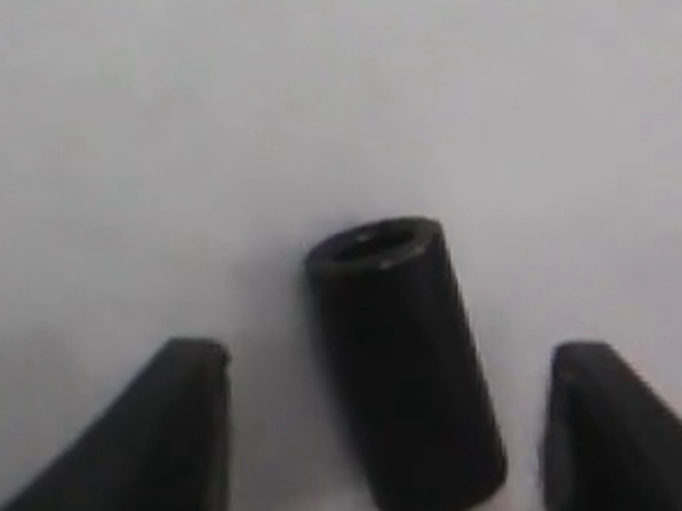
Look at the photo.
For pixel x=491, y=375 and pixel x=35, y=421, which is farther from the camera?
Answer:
pixel x=491, y=375
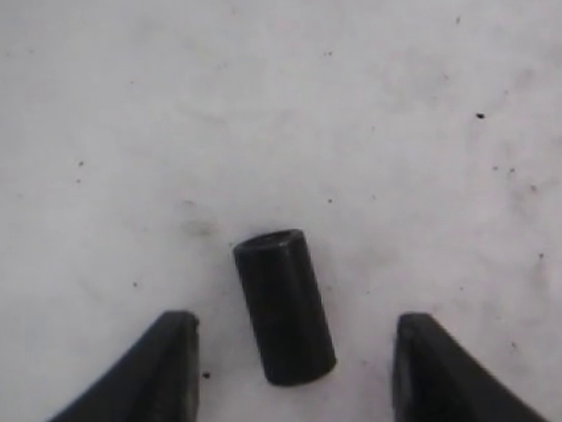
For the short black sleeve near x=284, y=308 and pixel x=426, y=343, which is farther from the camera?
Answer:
short black sleeve near x=284, y=308
